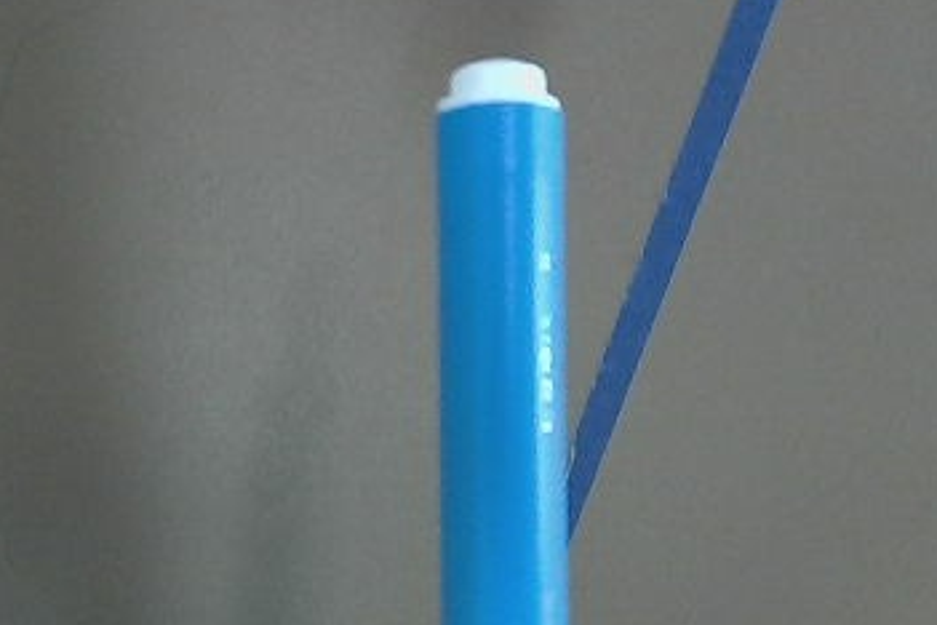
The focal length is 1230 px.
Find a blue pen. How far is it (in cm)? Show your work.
Location: (500, 121)
Edges: (441, 481), (564, 480)
Size in pixels = sqrt((564 - 441)**2 + (481 - 480)**2) = 123 px
Physical size ~ 1.4 cm
Distance from the camera = focal length * physical size / size in pixels = 1230 * 1.4 / 123 = 14.0 cm
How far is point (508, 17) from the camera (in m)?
0.301
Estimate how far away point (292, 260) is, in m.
0.318
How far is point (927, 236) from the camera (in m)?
0.326
